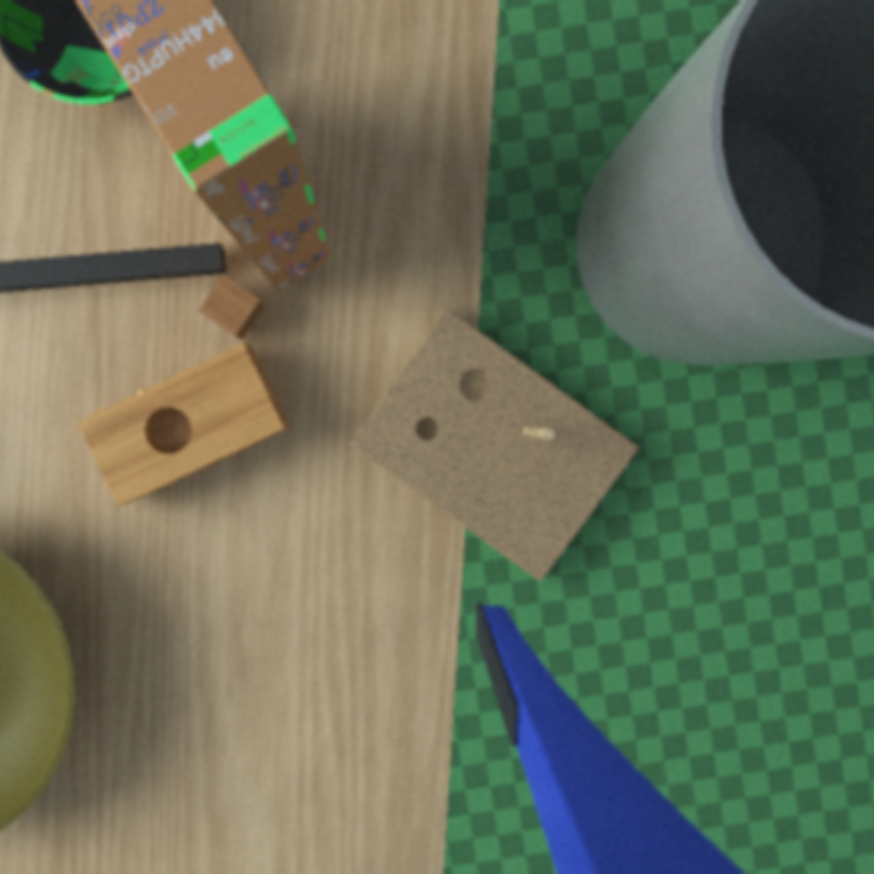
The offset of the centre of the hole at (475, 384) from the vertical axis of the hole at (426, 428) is 32 mm.
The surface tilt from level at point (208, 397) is 0°.
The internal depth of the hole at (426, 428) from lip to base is 5 mm.
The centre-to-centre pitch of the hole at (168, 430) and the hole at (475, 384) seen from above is 150 mm.
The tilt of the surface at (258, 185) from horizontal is 90°.
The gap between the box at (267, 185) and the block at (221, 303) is 10 mm.
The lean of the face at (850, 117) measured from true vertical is 2°.
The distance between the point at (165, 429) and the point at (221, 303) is 68 mm.
